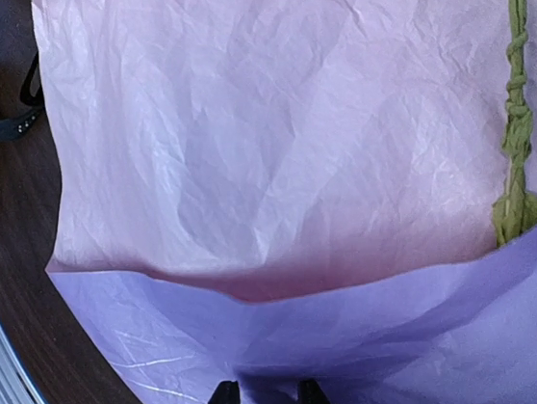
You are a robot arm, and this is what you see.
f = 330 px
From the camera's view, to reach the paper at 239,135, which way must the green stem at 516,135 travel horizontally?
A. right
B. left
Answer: B
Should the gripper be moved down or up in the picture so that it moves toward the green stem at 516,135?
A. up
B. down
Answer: A
